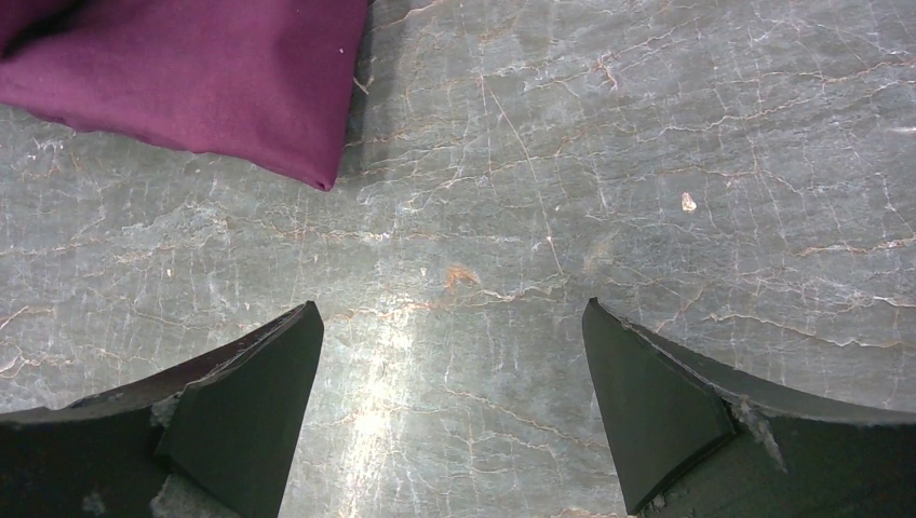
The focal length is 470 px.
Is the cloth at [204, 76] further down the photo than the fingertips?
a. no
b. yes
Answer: a
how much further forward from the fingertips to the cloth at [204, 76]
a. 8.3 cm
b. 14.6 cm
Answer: b
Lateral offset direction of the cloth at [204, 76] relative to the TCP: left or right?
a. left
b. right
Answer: a
